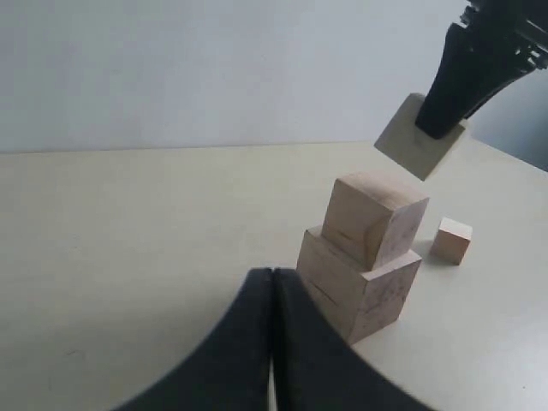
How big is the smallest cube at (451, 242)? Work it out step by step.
True span ≈ 5.0 cm
Edge pixels: (445, 259), (458, 223)
Apparent span = √((458 − 445)² + (259 − 223)²) = 38 px
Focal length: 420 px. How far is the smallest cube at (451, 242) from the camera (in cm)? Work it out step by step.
Depth = focal length × true span ÷ apparent span = 420 × 5.0 ÷ 38 = 55.3 cm
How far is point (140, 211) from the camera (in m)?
0.54
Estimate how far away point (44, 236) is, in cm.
46.0
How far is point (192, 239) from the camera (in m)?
0.50
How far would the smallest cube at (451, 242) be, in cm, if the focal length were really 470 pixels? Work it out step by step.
Depth = focal length × true span ÷ apparent span = 470 × 5.0 ÷ 38 = 61.8 cm
